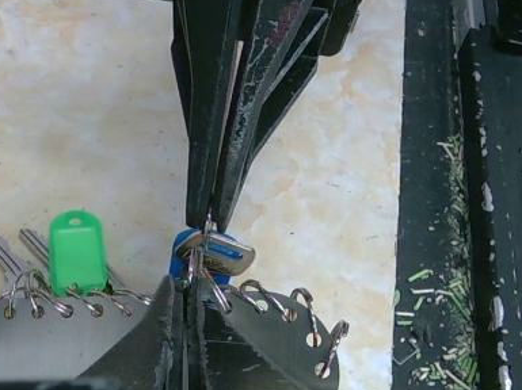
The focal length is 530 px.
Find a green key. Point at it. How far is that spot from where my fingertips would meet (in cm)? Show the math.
Where the fingertips would meet: at (187, 292), depth ~ 14.9 cm
Green key: at (76, 236), depth ~ 21.7 cm
Ahead = object depth - fingertip depth = 21.7 - 14.9 = 6.8 cm
Right of the fingertips ~ -4.5 cm
Down from the fingertips ~ -1.4 cm
Total distance = sqrt(ahead**2 + right**2 + down**2) = sqrt(6.8**2 + (-4.5)**2 + (-1.4)**2) = 8.3 cm
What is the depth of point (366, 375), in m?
0.201
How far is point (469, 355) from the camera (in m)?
0.226
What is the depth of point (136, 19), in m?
0.319
